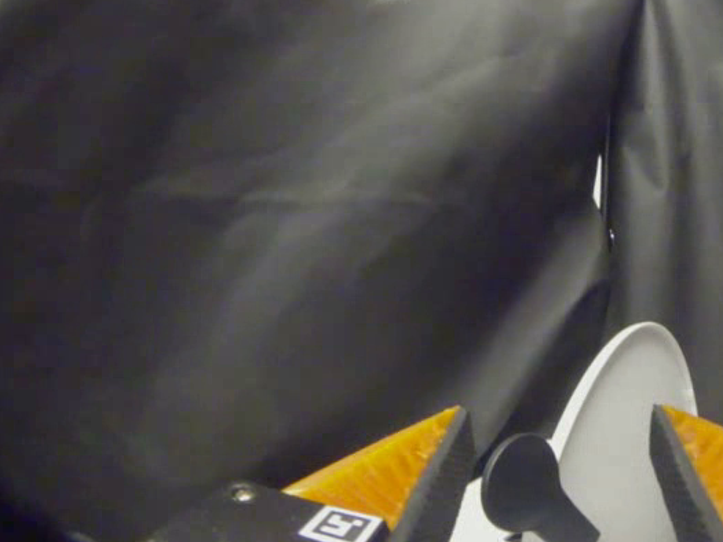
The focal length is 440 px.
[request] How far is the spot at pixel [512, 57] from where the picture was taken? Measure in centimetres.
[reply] 39 centimetres
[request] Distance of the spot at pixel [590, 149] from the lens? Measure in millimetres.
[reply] 462 millimetres
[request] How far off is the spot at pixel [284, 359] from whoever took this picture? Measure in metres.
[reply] 0.33 metres
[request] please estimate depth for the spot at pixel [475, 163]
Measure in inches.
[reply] 15 inches
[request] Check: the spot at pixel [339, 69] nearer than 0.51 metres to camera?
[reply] yes
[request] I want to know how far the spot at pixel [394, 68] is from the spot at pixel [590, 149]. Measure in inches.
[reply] 11 inches
